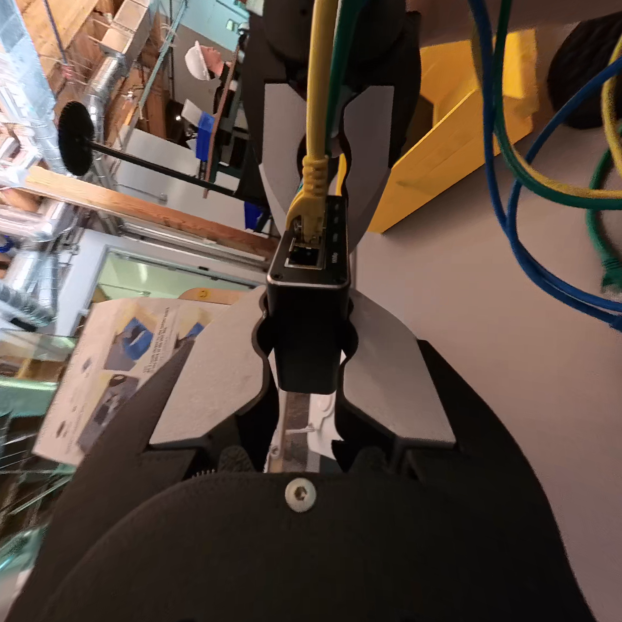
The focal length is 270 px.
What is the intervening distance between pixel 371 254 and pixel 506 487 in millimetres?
523

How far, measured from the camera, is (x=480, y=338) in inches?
11.90

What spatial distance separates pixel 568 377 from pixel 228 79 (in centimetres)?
289.5

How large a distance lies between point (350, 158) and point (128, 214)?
3288 millimetres

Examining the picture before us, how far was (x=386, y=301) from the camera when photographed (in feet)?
1.54

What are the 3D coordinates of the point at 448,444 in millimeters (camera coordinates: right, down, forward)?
(32, 31, 63)

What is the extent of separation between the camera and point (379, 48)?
135mm

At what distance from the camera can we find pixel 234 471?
0.186 ft

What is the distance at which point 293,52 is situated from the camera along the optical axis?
13.8 centimetres

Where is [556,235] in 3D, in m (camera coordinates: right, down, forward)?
(0.235, -0.073, 0.256)

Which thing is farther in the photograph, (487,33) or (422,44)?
(422,44)

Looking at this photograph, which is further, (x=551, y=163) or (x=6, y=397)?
(x=6, y=397)

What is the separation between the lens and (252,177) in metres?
1.02

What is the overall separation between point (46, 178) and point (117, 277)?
2274 millimetres

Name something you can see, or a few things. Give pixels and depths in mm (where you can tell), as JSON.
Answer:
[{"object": "yellow cord", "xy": [317, 93]}, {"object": "yellow wooden block", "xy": [456, 145], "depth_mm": 314}, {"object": "grey worktop", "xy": [473, 300], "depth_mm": 319}, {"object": "black switch", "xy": [306, 321], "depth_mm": 97}]

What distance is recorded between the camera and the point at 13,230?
243.1 cm

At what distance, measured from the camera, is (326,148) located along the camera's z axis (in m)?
0.10
